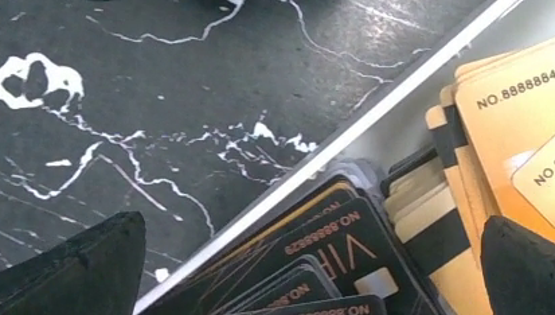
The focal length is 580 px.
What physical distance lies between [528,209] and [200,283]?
0.323 feet

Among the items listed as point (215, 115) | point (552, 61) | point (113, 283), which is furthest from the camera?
point (215, 115)

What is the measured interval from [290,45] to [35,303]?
0.154 metres

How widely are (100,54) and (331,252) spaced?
13.4 cm

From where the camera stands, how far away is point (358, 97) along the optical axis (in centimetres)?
22.5

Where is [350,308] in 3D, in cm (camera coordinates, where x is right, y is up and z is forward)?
(2.1, -4.3, 16.4)

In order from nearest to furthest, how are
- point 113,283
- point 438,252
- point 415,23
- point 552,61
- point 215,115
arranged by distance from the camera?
point 113,283 → point 552,61 → point 438,252 → point 415,23 → point 215,115

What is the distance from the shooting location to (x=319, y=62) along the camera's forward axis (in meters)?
0.227

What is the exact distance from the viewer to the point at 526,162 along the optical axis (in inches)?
6.16

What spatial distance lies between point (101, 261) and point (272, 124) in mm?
120

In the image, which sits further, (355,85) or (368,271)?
(355,85)

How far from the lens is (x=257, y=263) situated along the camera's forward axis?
0.578 feet

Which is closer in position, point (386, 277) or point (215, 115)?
point (386, 277)

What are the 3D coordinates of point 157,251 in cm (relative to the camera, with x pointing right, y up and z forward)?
(-5.0, -4.0, 25.1)

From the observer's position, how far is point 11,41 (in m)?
0.252

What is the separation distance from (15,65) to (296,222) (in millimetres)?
151

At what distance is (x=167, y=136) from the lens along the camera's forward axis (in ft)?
0.799

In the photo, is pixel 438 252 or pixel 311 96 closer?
pixel 438 252

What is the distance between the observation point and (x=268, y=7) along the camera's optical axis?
0.748 feet

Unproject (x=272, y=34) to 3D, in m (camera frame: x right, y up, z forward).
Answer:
(-0.002, 0.048, 0.229)

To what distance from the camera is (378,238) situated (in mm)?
170

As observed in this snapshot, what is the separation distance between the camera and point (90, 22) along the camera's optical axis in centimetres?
24.4

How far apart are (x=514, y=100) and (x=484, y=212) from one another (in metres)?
0.035
